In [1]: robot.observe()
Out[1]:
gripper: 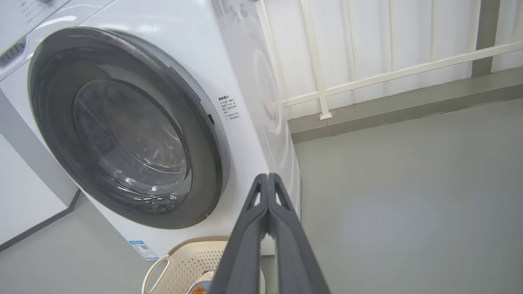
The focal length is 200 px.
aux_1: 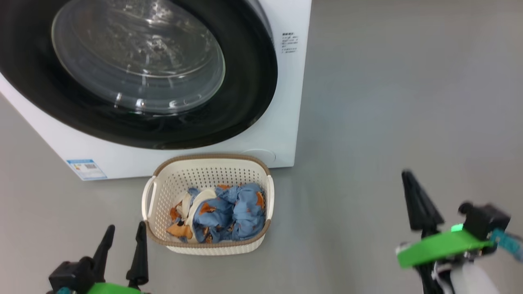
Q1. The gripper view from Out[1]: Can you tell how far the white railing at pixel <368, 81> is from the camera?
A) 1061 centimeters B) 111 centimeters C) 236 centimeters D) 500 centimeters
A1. B

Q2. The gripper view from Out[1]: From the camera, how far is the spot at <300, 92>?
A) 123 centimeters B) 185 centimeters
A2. A

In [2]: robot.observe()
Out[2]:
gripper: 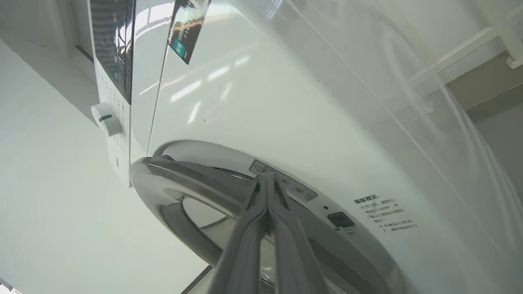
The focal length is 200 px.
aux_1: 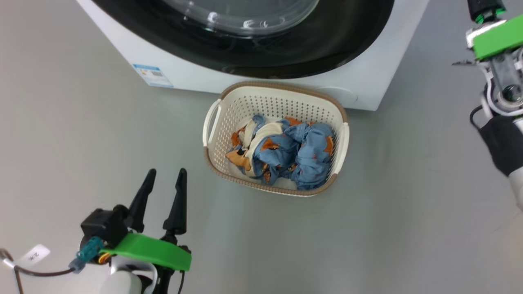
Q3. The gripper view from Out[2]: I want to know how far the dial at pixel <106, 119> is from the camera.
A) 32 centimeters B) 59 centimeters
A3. A

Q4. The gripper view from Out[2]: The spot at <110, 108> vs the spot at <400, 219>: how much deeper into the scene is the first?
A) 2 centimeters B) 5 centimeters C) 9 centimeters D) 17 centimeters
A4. D

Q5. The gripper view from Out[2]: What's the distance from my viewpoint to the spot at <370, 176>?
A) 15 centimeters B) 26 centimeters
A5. A

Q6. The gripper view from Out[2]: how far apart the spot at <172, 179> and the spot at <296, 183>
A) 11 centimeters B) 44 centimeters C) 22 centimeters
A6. A

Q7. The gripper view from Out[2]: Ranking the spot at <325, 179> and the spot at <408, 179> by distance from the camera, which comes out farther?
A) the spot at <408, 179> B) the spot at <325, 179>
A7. B

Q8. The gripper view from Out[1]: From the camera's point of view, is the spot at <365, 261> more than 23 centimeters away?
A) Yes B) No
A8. A

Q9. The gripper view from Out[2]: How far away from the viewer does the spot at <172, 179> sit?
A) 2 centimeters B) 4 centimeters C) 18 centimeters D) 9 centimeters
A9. C

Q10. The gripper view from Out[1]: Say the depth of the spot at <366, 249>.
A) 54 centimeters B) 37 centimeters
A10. A

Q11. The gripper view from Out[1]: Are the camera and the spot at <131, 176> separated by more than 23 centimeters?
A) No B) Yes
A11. B

